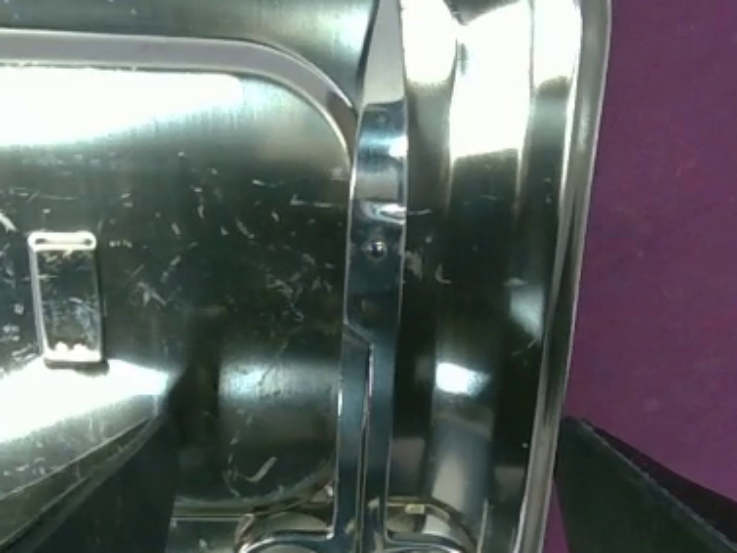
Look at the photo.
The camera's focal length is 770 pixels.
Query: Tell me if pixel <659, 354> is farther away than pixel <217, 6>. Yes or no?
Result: yes
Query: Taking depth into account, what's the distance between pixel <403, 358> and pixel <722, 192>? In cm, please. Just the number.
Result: 7
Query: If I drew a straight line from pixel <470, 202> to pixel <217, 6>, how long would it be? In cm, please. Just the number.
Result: 5
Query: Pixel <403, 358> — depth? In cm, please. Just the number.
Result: 15
